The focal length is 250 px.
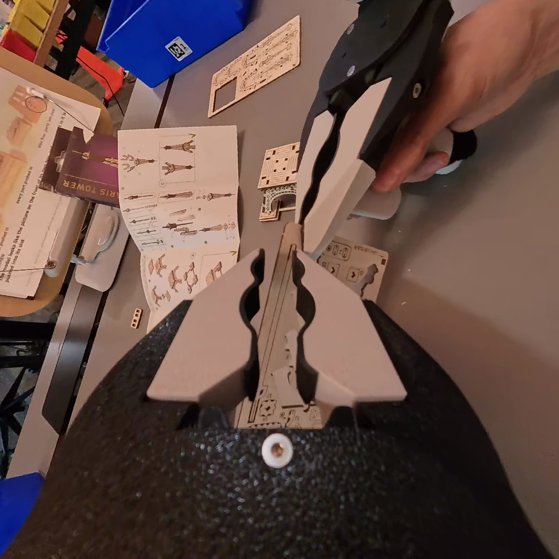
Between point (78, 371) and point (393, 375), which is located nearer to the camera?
point (393, 375)

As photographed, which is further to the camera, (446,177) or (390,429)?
(446,177)

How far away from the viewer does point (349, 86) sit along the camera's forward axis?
0.15 meters

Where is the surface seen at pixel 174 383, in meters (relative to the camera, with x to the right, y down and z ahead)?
(-0.028, 0.028, 0.066)

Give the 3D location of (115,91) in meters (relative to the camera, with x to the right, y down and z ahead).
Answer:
(-1.733, -1.992, 2.635)

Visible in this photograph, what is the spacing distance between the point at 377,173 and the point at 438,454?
0.14 m

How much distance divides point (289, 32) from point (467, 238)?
1.228ft

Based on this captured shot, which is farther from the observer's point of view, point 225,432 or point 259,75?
point 259,75

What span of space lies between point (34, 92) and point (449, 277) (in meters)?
0.54

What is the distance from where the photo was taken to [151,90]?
21.60 inches

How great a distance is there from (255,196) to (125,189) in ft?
0.59

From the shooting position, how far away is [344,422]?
58mm

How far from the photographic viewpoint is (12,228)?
32.4cm

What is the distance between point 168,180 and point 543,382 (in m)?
0.41

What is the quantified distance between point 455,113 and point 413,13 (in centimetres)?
5.1

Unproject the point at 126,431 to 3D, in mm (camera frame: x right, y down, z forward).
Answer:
(-35, 34, 57)

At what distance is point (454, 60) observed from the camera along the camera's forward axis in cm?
12.7

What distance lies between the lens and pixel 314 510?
4.3 centimetres

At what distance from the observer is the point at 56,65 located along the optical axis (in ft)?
4.39

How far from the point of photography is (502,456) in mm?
157

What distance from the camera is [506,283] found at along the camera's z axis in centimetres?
17.4

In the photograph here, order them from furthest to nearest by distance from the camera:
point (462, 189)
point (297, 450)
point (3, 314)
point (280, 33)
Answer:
point (280, 33) → point (3, 314) → point (462, 189) → point (297, 450)

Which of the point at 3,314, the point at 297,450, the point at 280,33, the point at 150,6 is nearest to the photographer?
the point at 297,450
